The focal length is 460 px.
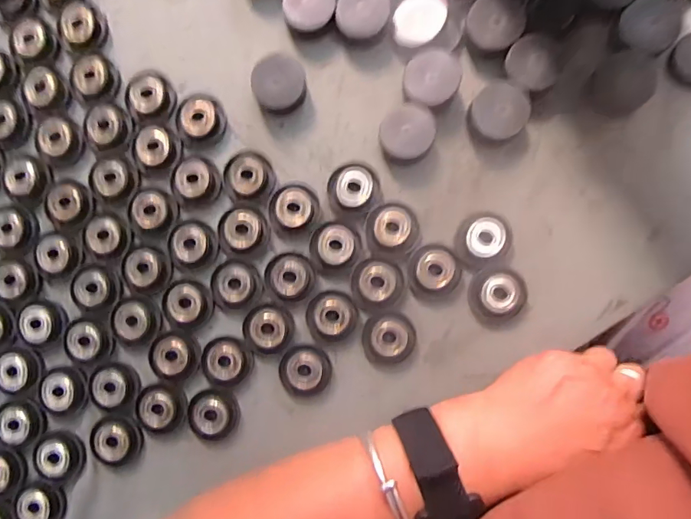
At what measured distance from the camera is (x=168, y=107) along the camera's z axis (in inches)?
11.54

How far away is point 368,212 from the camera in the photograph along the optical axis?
0.938ft

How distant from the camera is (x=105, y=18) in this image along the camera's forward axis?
0.301m

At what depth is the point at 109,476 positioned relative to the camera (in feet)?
0.887

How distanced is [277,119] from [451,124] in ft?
0.357

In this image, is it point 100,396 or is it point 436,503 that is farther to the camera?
point 100,396

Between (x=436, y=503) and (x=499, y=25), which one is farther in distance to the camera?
(x=499, y=25)

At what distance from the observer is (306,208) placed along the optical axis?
11.08 inches

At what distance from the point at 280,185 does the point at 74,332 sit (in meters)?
0.161

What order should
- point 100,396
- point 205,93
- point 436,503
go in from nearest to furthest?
point 436,503 < point 100,396 < point 205,93

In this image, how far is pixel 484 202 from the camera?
0.958ft

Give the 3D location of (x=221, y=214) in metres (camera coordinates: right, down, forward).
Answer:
(-0.080, -0.028, 0.286)

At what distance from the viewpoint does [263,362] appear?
0.916 ft

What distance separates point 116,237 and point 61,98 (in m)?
0.100

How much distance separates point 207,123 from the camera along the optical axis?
0.942 ft

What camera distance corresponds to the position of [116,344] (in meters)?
0.278

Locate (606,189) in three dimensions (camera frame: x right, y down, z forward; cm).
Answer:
(15.4, -4.0, 29.1)

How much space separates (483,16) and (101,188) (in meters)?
0.257

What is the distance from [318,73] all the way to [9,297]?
0.802ft

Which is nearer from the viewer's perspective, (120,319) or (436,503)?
(436,503)

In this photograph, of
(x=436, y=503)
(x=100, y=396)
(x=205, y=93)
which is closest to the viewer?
(x=436, y=503)

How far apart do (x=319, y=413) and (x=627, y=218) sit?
0.218 metres

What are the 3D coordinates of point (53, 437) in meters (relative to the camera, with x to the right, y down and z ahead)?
(-0.188, 0.115, 0.271)
